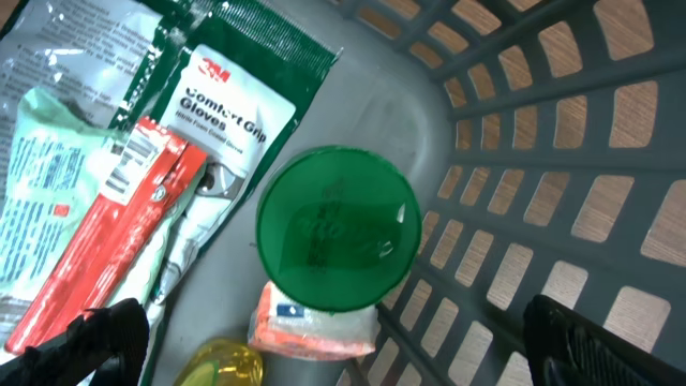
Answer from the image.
From the camera, which is not to the right of the other, the round green lid or the red tube-like pack? the red tube-like pack
Suppose the red tube-like pack moved straight down the image without any sideways drift. Would it end up in the right half of the frame? no
